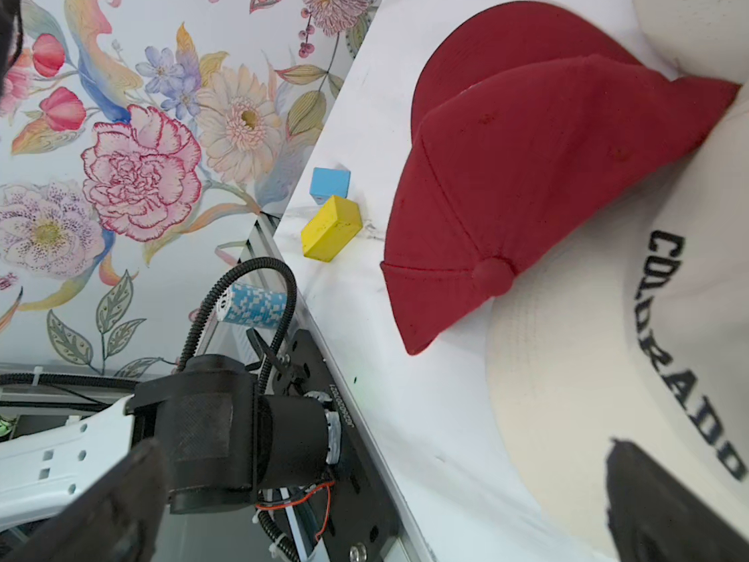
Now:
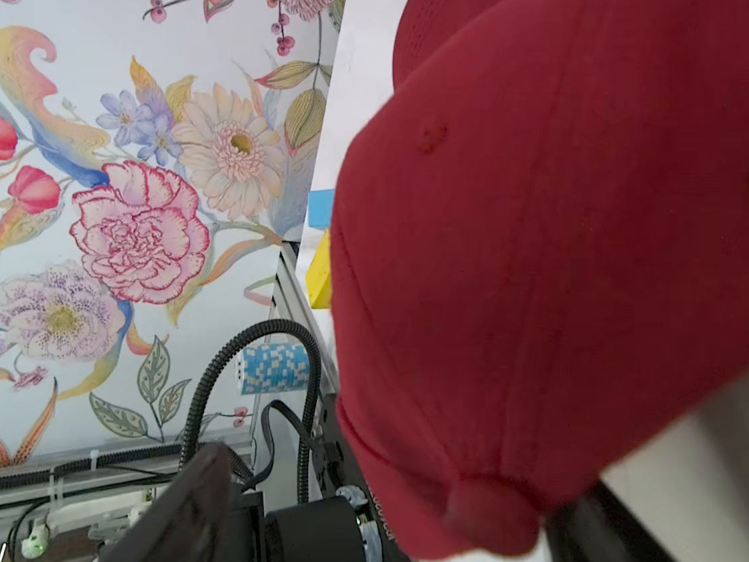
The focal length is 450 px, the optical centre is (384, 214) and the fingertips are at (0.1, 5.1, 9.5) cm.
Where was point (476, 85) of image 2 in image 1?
[512, 105]
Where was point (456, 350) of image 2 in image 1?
[493, 206]
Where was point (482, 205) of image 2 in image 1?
[512, 151]
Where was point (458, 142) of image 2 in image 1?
[501, 121]
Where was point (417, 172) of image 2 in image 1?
[477, 130]
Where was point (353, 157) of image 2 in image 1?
[436, 119]
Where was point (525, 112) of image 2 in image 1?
[533, 119]
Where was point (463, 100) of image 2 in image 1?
[506, 110]
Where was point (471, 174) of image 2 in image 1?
[508, 139]
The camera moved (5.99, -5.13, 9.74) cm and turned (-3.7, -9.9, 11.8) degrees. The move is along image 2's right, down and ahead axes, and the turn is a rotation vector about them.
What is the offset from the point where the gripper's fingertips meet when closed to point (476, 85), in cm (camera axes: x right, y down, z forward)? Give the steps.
Same point in image 1: (512, 105)
Lens distortion: small
Corrected for the turn = (512, 105) rotated by (3.7, 9.9, -11.8) degrees = (573, 31)
Disparity in x = 573 − 476 = 97 px
Pixels from centre = 573 − 384 = 189 px
Depth = (focal length × move right − pixels from centre × move ahead) ÷ disparity = (450 × 5.99 − 189 × 9.74) ÷ 97 = (2695.5 − 1840.86) ÷ 97 = 854.64 ÷ 97 = 8.8 cm
Right of the camera = (x − centre x) × depth ÷ focal length = (476 − 384) × 8.8 ÷ 450 = 1.8 cm
Down from the camera = (y − centre y) × depth ÷ focal length = (85 − 214) × 8.8 ÷ 450 = -2.5 cm
Offset = (right, down, depth) − fingertips = (1.8, -2.5, 8.8) − (0.1, 5.1, 9.5) = (1.7, -7.6, -0.7) cm
Between the fingers? no
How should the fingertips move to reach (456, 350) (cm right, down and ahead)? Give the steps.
Same point in image 1: (493, 206)
Lens distortion: small
Corrected for the turn = (493, 206) rotated by (3.7, 9.9, -11.8) degrees = (573, 144)
Disparity in y = 144 − 350 = -206 px
Pixels from centre = 144 − 214 = -70 px
Depth = (focal length × move down − pixels from centre × move ahead) ÷ disparity = (450 × (-5.13) − (-70) × 9.74) ÷ (-206) = (-2308.5 − (-681.8)) ÷ (-206) = -1626.7 ÷ (-206) = 7.9 cm
Right of the camera ≈ 1.3 cm
Down from the camera ≈ 2.2 cm
Offset = (right, down, depth) − fingertips = (1.3, 2.2, 7.9) − (0.1, 5.1, 9.5) = (1.2, -2.9, -1.6) cm
Between the fingers? no
